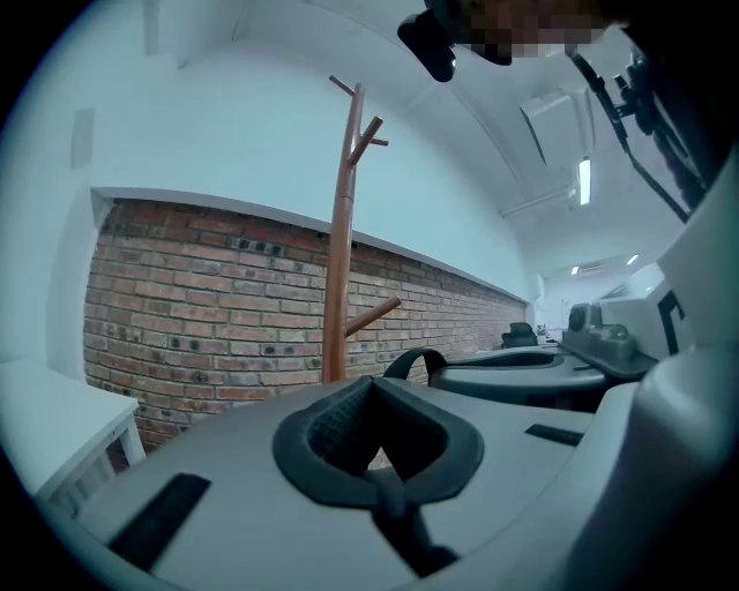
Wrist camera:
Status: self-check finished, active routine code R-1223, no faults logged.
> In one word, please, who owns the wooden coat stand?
Unknown
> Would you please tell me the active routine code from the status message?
R-1223
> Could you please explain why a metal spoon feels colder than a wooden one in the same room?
Metal conducts heat away from your hand faster than wood does.
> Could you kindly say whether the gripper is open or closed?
Can't tell; no jaws are clearly visible
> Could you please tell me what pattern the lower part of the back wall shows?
Rows of reddish-brown bricks
> Work out how far the rack at column 340, row 253 is from the camera's viewpoint.
24.3cm
